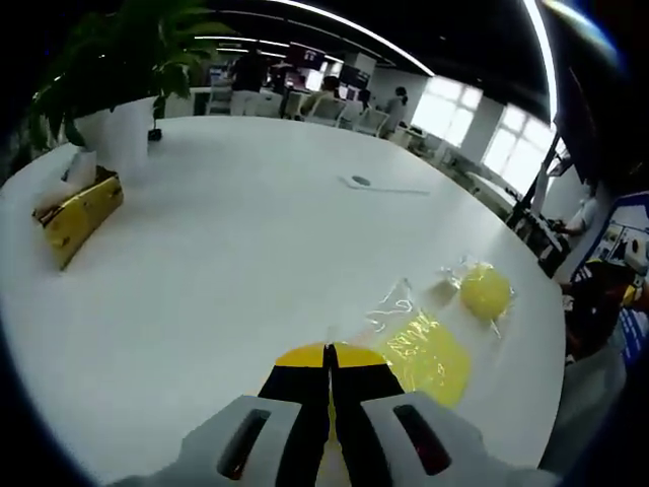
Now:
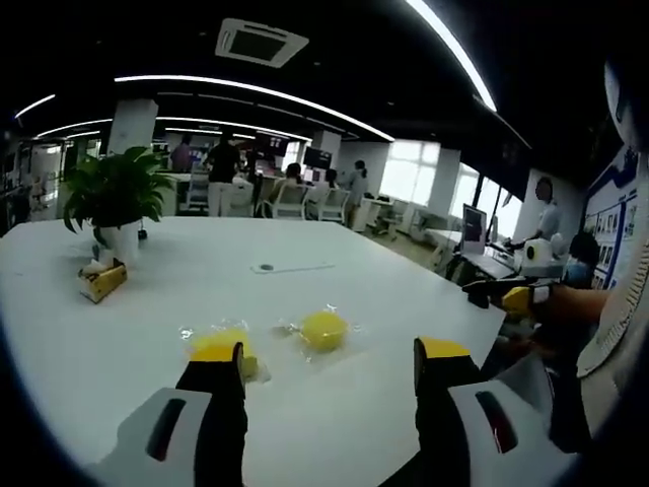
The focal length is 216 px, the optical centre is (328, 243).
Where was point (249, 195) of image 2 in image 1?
[277, 107]
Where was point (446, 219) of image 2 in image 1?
[478, 166]
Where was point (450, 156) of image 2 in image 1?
[491, 106]
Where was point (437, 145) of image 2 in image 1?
[480, 92]
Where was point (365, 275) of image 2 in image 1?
[462, 212]
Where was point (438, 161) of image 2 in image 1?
[478, 108]
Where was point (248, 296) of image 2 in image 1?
[364, 227]
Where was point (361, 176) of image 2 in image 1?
[401, 102]
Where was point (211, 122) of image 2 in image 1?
[233, 39]
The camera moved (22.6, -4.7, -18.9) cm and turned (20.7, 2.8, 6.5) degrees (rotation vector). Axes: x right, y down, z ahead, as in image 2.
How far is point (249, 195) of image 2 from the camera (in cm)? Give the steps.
Same point in image 1: (277, 107)
Lens distortion: too large to triangulate
Depth ≈ 317.2 cm
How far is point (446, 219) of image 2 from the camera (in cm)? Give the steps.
Same point in image 1: (478, 166)
Lens distortion: too large to triangulate
Depth ≈ 446.8 cm
